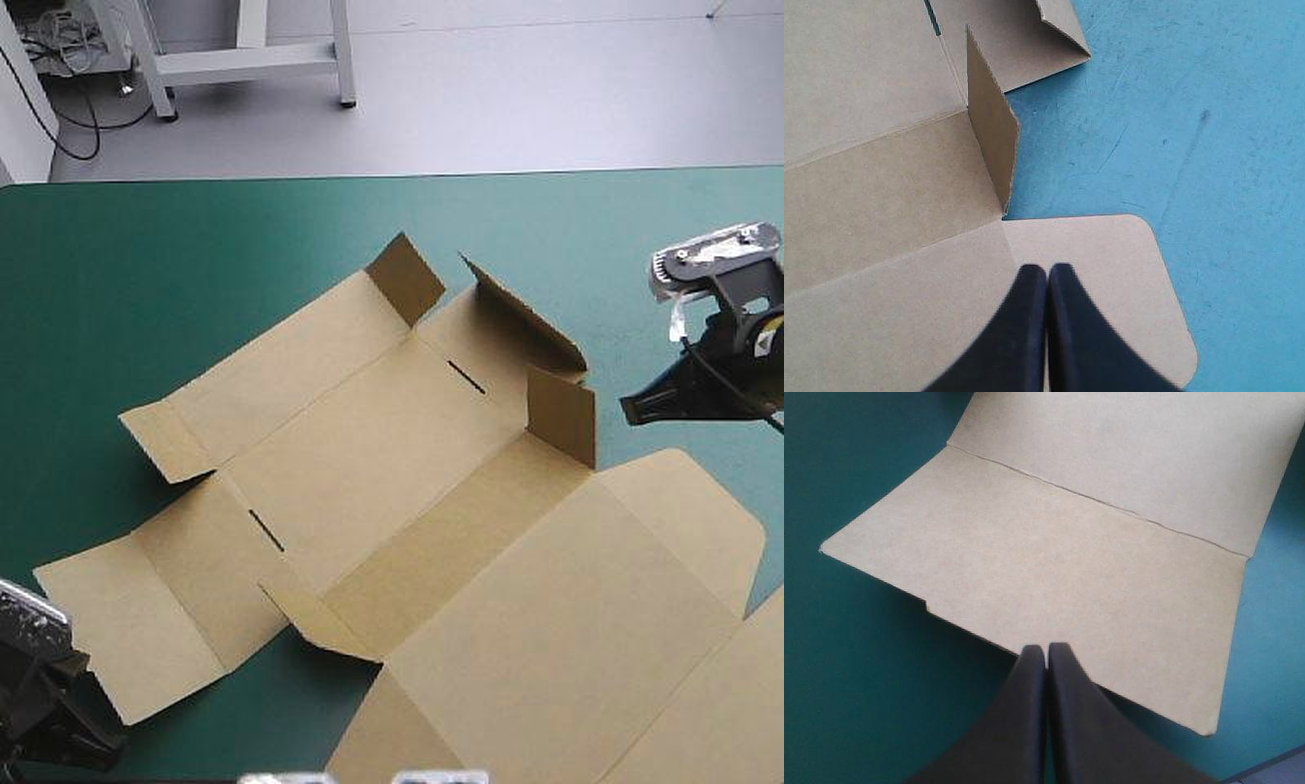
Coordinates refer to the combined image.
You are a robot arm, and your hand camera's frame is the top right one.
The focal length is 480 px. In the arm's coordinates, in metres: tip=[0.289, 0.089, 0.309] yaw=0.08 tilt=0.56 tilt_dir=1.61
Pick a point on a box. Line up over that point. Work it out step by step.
Box: pixel (836, 205)
Spot straight below the gripper: (1028, 276)
Error right in the image ≈ -0.142 m
Error up in the image ≈ 0.050 m
Image right, in the arm's axes = (cos(yaw), sin(yaw)) = (cos(0.08), sin(0.08)) = (0.997, 0.080)
Image up, in the arm's axes = (-sin(yaw), cos(yaw)) = (-0.080, 0.997)
Move = error right × image right + error up × image up = -0.142 × (0.997, 0.080) + 0.050 × (-0.080, 0.997) = (-0.146, 0.038) m
Goal = tip + move = (0.289, 0.089) + (-0.146, 0.038) = (0.143, 0.127) m
Distance to move = √((-0.146)² + 0.038²) = 0.151 m
Already lined up (within 0.02 m)? 0.151 ≥ 0.02, so no
